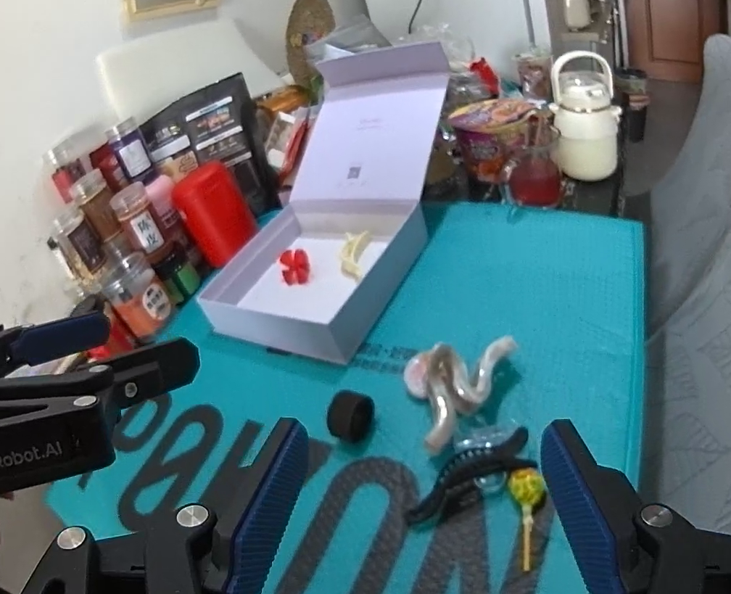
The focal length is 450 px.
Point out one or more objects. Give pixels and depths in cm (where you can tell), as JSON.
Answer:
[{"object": "teal mat", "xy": [566, 277], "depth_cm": 45.5}, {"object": "yellow lollipop", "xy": [526, 502], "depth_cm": 28.5}, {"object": "black ring", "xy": [352, 415]}, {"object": "open white gift box", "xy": [290, 331], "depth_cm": 47.8}, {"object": "cream hair clip", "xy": [355, 253], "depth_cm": 59.9}, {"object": "red flower clip", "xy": [297, 266], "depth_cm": 59.1}]

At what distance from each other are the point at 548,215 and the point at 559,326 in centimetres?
19.2

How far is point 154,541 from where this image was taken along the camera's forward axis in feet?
0.233

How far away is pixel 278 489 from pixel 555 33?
4.274 ft

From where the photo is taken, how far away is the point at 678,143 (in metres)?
2.012

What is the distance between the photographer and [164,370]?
0.153m

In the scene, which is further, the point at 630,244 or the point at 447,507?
the point at 630,244

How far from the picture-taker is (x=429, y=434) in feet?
1.103

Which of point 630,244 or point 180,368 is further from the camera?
point 630,244

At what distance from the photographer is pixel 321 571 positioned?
299 millimetres

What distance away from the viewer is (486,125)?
61.3cm

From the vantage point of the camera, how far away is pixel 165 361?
155mm

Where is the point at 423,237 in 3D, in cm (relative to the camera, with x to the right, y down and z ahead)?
(7.6, -7.8, 58.2)

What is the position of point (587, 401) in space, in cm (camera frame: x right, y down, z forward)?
(18.8, 9.0, 33.9)

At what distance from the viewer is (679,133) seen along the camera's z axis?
2114mm

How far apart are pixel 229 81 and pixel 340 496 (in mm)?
644

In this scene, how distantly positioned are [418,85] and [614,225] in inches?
13.64

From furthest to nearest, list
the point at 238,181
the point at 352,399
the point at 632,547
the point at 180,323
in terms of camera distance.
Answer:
the point at 238,181, the point at 180,323, the point at 352,399, the point at 632,547
